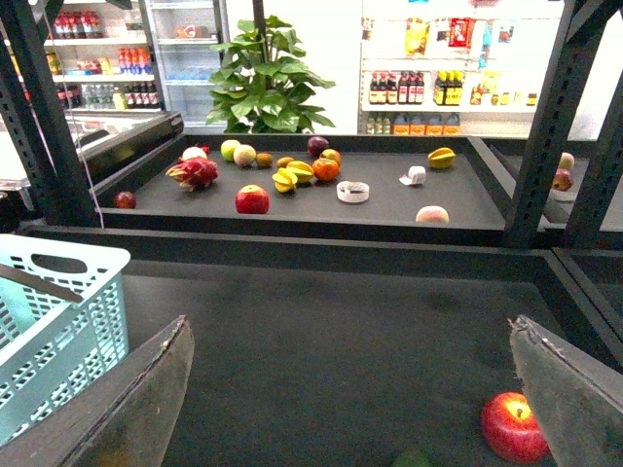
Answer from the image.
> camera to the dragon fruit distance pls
approx. 119.7cm
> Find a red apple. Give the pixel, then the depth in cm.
516,426, 46.5cm
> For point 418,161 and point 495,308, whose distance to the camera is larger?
point 418,161
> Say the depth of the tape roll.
approx. 116.0cm
